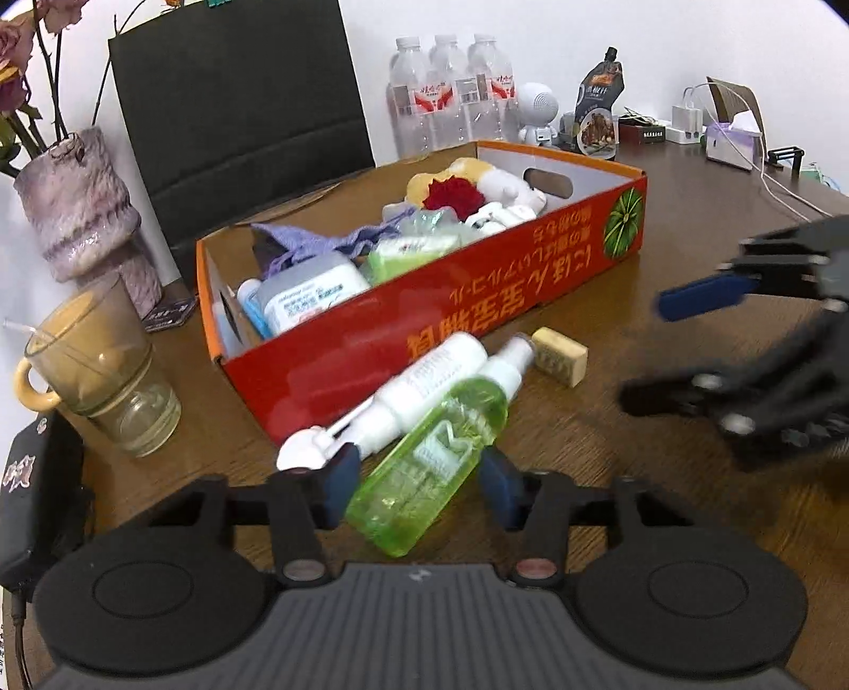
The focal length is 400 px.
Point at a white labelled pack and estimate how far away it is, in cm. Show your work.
Position in the image: (313, 292)
Opposite edges: (261, 312), (355, 265)
Size in pixels = √((355 - 261)² + (312 - 265)²) = 105 px
Physical size ≈ 6.2 cm
Distance = focal length × physical size / size in pixels = 400 × 6.2 / 105 = 23.6 cm
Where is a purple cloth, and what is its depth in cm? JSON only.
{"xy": [329, 242], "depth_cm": 25.2}
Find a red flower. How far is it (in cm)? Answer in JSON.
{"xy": [454, 194], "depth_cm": 33.1}
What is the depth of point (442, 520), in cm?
16.0
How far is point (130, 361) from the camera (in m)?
0.19
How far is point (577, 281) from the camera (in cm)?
26.6
